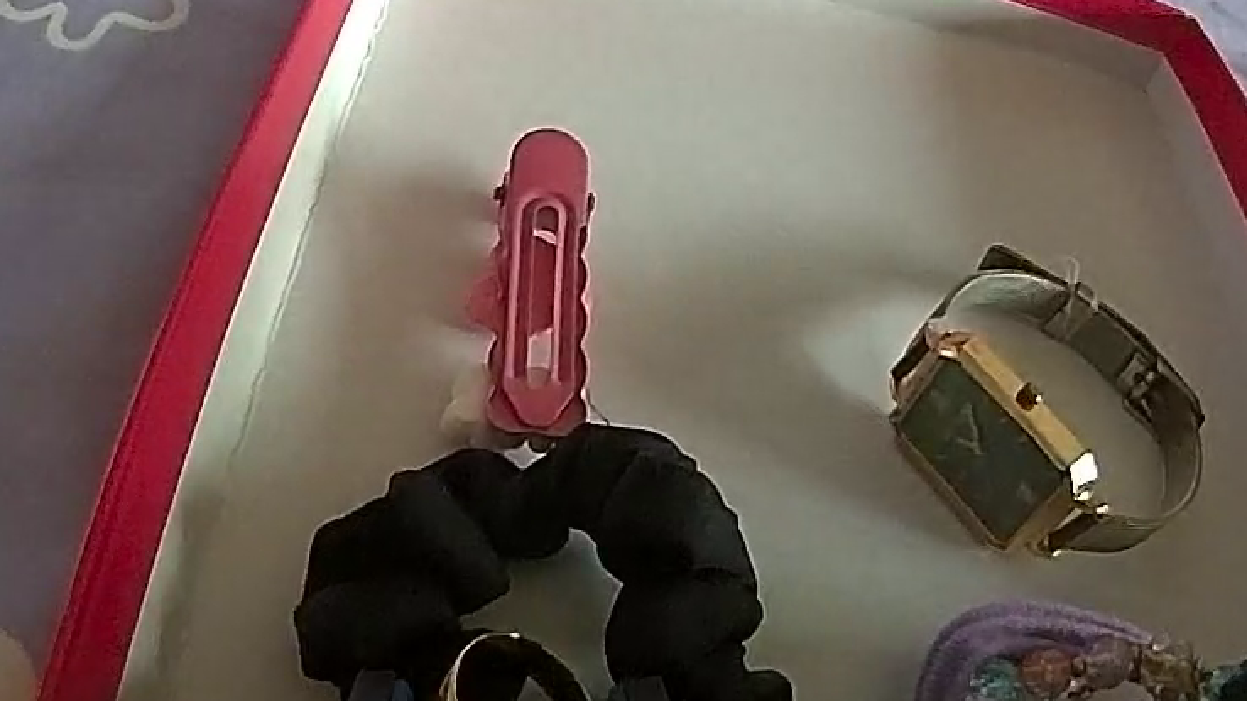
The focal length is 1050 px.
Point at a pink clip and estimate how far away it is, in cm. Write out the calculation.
Position in the image: (531, 303)
Opposite edges: (479, 283), (587, 285)
Apparent span = √((587 − 479)² + (285 − 283)²) = 108 px
Actual span ≈ 1.7 cm
Distance from the camera = focal length × actual span ÷ apparent span = 1050 × 1.7 ÷ 108 = 16.5 cm
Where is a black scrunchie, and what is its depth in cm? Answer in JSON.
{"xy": [389, 585], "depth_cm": 12.6}
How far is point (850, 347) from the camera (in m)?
0.17
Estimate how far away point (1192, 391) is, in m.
0.17
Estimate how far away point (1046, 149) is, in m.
0.21
